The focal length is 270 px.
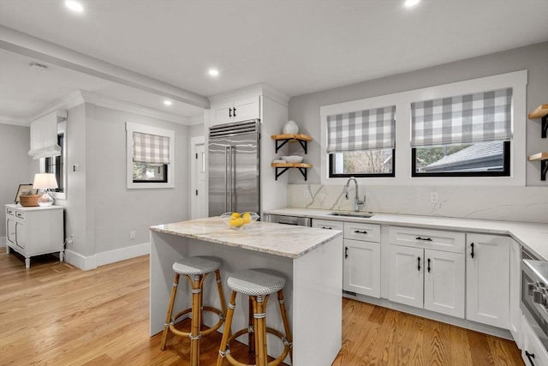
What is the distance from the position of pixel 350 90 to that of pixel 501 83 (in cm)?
151

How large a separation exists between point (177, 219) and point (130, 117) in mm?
1987

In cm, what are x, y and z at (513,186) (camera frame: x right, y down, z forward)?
(227, 3, 253)

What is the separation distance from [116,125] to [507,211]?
16.6 feet

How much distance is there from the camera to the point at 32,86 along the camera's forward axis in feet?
11.3

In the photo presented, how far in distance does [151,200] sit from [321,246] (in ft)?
12.6

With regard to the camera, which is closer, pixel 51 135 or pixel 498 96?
pixel 498 96

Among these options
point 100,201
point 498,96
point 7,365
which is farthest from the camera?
point 100,201

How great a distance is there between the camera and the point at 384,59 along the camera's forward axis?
9.04 feet

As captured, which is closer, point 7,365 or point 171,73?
point 7,365

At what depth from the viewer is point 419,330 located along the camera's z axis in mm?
2305

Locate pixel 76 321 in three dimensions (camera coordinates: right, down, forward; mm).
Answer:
(-1813, 1266, 2445)

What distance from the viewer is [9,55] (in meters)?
2.57

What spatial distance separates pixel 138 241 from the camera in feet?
14.6

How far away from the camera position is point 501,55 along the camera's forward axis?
2594 millimetres

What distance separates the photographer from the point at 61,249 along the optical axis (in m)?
4.19

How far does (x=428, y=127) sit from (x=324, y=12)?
1.78m

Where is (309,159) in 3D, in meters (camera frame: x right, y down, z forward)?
(0.51, -0.33, 3.80)

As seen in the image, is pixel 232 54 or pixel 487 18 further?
pixel 232 54

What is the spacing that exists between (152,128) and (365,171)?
3.58m

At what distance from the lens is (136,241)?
4430mm

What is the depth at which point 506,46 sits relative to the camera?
2496mm

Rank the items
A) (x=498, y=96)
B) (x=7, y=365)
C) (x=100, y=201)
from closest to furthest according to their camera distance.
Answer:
(x=7, y=365) → (x=498, y=96) → (x=100, y=201)
